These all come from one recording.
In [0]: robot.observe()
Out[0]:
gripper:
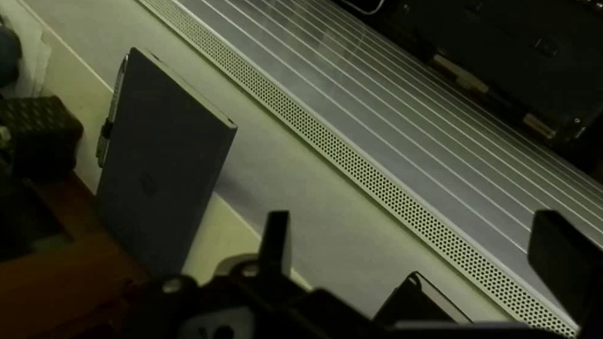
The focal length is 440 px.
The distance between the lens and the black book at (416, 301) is 278 mm.
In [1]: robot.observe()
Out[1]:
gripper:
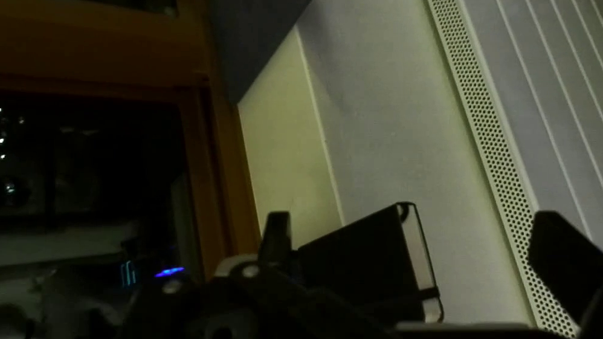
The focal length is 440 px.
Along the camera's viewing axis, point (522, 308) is 398 mm out.
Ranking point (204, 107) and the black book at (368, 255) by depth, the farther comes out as point (204, 107).
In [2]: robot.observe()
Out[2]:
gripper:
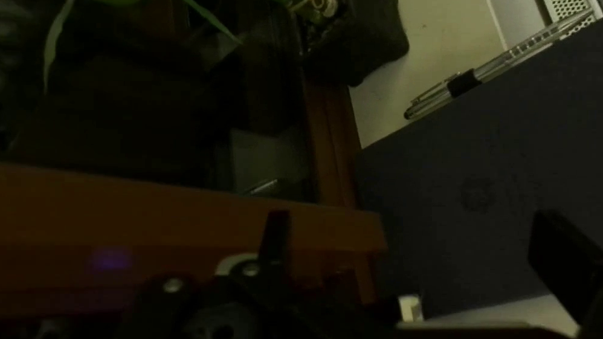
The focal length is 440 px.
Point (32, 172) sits 165 mm from the camera.
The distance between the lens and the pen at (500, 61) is 290 mm.
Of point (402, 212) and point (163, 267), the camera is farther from point (402, 212).
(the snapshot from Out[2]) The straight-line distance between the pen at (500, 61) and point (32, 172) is 271 mm.
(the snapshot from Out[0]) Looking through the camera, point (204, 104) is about 395 mm away.
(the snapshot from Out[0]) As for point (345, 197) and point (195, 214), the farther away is point (345, 197).
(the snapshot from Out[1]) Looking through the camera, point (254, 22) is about 434 mm away.
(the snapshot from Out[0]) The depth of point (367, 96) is 722 mm.
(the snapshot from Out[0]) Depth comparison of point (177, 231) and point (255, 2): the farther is point (255, 2).
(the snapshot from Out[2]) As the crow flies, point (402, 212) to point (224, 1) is 285 mm.
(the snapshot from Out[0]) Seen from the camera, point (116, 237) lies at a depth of 517 mm.
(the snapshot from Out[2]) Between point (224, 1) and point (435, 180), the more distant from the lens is point (224, 1).
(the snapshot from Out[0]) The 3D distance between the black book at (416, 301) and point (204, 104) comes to 243 mm.
